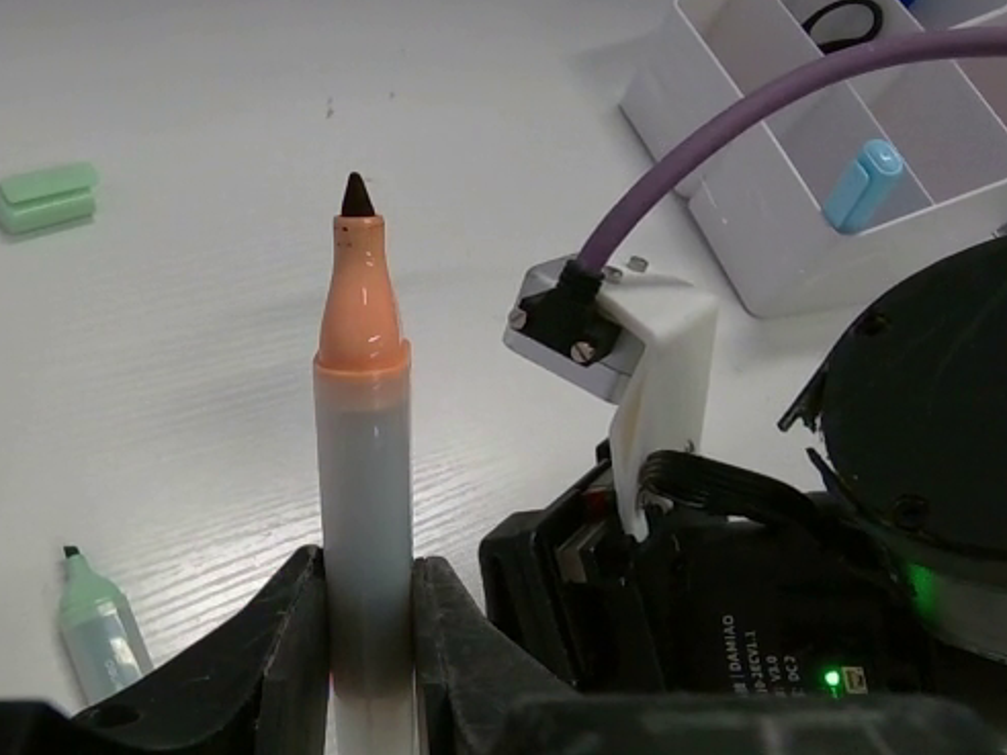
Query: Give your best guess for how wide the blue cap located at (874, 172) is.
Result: About 0.9in
